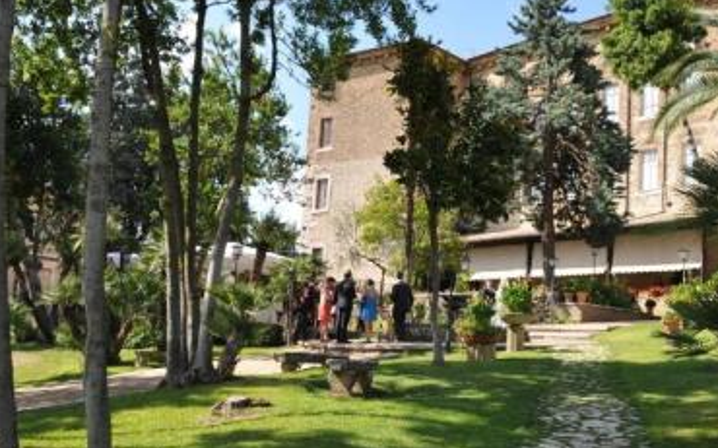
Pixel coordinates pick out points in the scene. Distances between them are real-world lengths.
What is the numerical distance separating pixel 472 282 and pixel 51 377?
930 inches

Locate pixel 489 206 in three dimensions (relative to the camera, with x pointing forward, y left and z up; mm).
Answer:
(15360, -2487, 324)

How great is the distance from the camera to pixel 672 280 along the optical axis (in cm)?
3217

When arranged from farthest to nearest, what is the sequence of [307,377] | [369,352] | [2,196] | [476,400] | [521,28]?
1. [521,28]
2. [369,352]
3. [307,377]
4. [476,400]
5. [2,196]

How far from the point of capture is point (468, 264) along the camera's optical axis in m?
39.0

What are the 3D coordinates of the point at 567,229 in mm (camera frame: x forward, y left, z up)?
(31094, -8039, -235)

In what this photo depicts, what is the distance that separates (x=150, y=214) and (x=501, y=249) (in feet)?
54.2

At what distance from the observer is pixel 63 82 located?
600 inches

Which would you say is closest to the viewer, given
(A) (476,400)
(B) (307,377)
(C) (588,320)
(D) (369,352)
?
(A) (476,400)

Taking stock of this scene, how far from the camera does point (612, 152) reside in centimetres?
2958

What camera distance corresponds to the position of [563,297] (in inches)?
1112

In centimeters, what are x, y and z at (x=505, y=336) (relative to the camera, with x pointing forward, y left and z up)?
(1884, -343, -264)

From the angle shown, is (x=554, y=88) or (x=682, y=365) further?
(x=554, y=88)

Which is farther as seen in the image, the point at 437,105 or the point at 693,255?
the point at 693,255

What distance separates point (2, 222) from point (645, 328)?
61.1 ft

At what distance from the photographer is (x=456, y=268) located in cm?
3493

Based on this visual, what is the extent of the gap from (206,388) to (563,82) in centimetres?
2189

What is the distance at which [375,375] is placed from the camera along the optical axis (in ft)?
43.5

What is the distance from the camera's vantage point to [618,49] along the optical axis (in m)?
22.8

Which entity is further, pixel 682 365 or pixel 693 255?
pixel 693 255

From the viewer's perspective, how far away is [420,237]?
34.4 meters

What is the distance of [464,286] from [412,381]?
69.8 feet

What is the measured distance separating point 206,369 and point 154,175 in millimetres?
27162
